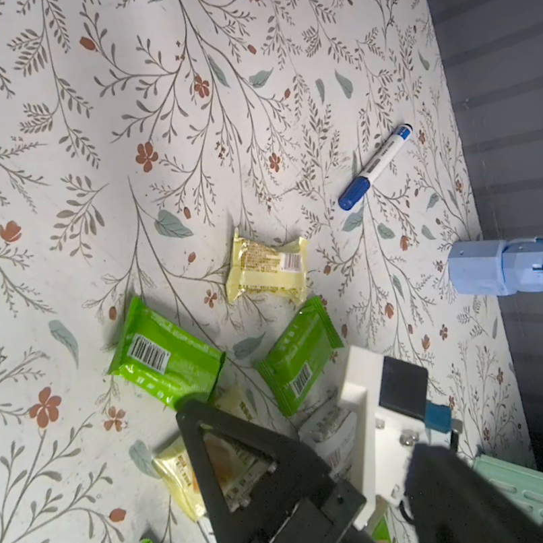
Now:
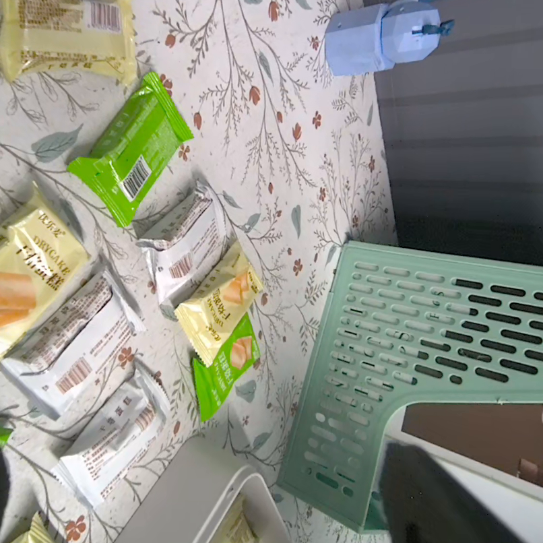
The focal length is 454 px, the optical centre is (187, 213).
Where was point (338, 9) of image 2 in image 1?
[459, 237]
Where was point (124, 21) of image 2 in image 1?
[302, 262]
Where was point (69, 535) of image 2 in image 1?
out of view
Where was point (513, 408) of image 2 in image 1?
out of view
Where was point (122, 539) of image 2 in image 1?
out of view
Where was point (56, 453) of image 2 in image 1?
out of view
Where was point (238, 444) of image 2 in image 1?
out of view
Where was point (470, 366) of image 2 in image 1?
out of view
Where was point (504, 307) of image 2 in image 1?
out of view
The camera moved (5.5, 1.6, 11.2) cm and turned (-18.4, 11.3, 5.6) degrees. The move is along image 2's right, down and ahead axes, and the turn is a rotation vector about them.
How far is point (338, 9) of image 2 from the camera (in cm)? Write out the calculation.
Same point in image 1: (459, 237)
Lens distortion: small, but non-square pixels can throw off triangulation
Depth ≈ 48.6 cm
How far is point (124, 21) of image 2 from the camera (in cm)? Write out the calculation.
Same point in image 1: (302, 262)
Lens distortion: small, but non-square pixels can throw off triangulation
Depth ≈ 26.9 cm
